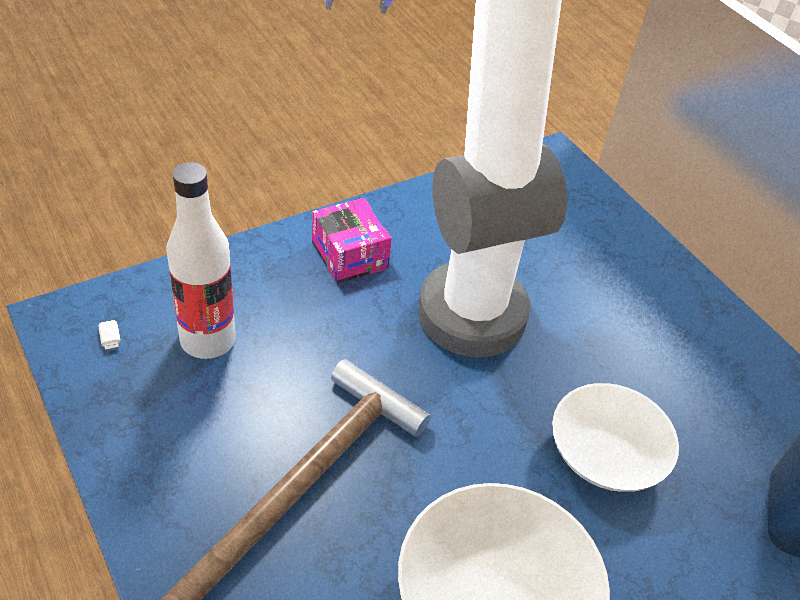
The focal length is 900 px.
Quick check: how far is the hammer at pixel (303,475) from the box at pixel (351,240)? I need it in centimetres. 29.8
Now determine: the hammer at pixel (303,475) or the box at pixel (351,240), which is farther from the camera? box
So how far away from us is the bowl at pixel (615,437) in this picture? I need it in centimetres. 93.2
Which sits closer to the camera, the spot at pixel (374,235) or the bottle at pixel (200,269), in this frame? bottle at pixel (200,269)
Which is at less depth: the spot at pixel (519,289) or the spot at pixel (43,289)? spot at pixel (519,289)
